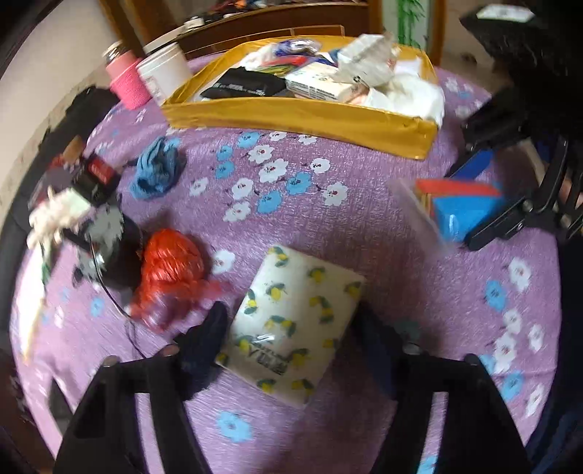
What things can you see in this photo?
Flowered cloth, yellow box of packs, printed pack, red crumpled item, blue crumpled item, white tub, black grippers
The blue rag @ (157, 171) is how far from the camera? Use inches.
6.9 inches
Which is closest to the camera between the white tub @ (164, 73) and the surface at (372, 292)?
The surface at (372, 292)
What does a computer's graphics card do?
It produces the images that are shown on the screen.
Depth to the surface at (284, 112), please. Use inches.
6.8 inches
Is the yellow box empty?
No, it has things in it.
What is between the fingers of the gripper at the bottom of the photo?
A pale pack with a yellow and green print is between its fingers.
